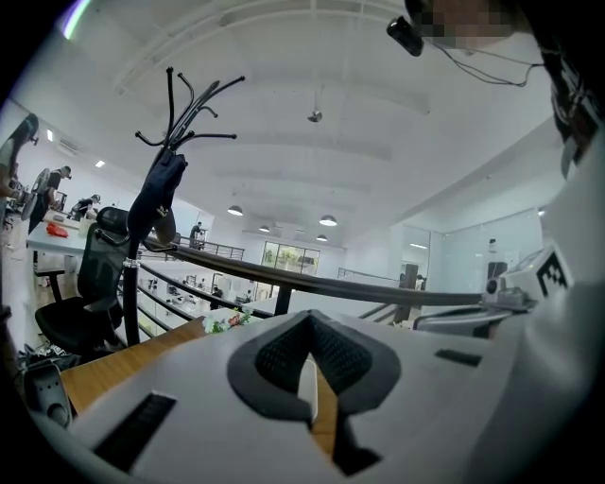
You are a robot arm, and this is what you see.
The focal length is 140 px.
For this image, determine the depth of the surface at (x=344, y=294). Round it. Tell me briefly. Looks like 61 cm.
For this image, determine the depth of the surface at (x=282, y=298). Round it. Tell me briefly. Looks like 63 cm.
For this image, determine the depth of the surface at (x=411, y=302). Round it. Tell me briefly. Looks like 59 cm.
